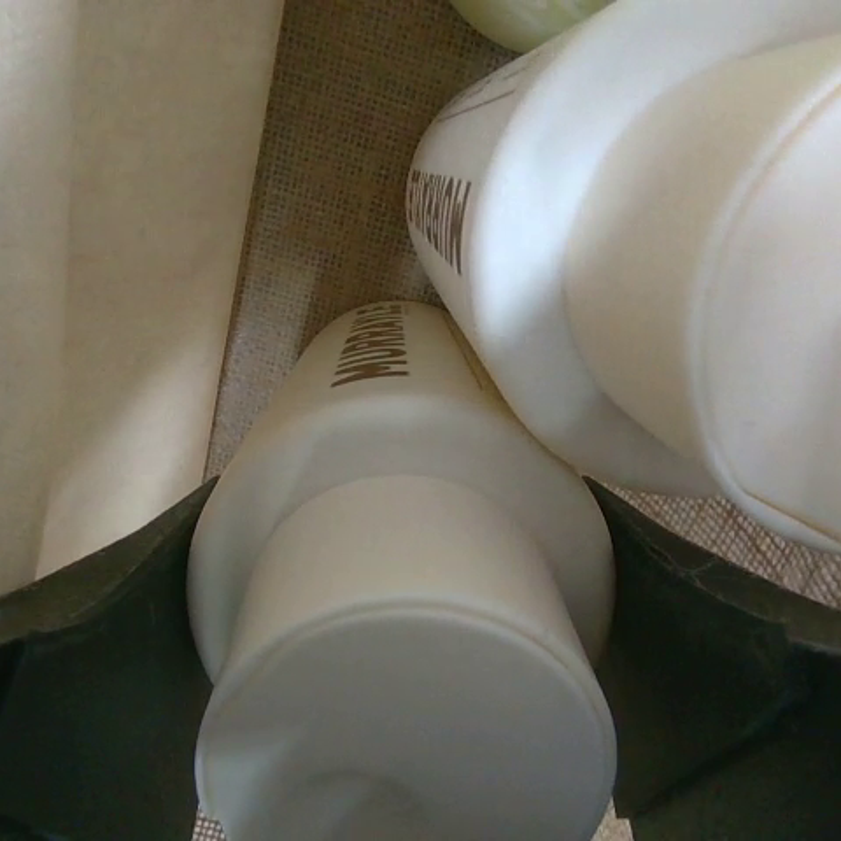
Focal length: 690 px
(1) The gripper tips — how far from the cream-beige bottle at (396,596)? A rough figure will do.
Solution: About 8 centimeters
